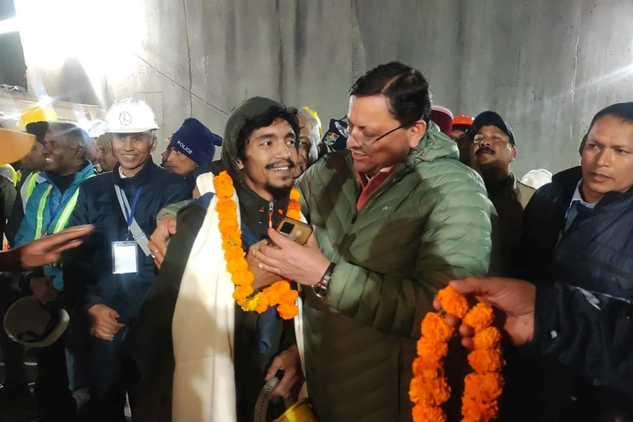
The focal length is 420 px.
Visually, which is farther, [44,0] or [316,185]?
[44,0]

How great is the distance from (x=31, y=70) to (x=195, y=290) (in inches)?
343

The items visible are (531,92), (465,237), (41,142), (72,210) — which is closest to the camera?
(465,237)

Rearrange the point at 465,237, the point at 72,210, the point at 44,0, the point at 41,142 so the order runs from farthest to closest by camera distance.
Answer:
the point at 44,0, the point at 41,142, the point at 72,210, the point at 465,237

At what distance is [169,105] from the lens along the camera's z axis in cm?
730

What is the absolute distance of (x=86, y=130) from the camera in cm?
708

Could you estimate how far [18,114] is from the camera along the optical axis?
240 inches

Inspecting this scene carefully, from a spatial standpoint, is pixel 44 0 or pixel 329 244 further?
pixel 44 0

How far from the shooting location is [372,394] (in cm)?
153

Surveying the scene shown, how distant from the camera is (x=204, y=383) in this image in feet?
5.38

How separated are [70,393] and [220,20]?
5679 mm

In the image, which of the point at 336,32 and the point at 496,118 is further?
the point at 336,32

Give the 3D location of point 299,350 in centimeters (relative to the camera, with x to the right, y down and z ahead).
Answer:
(-7, 60, 182)

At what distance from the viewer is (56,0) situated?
7559 mm

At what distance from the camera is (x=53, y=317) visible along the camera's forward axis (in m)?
2.61

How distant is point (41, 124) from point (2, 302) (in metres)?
1.51

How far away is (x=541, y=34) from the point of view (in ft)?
17.5

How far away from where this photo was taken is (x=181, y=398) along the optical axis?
5.44 ft

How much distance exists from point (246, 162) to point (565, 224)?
1422 mm

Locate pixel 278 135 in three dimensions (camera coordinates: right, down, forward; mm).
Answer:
(-166, -333, 1870)

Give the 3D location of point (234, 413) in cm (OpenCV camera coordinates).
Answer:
(-32, 80, 167)

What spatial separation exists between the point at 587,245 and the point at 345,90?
203 inches

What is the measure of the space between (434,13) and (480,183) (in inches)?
201
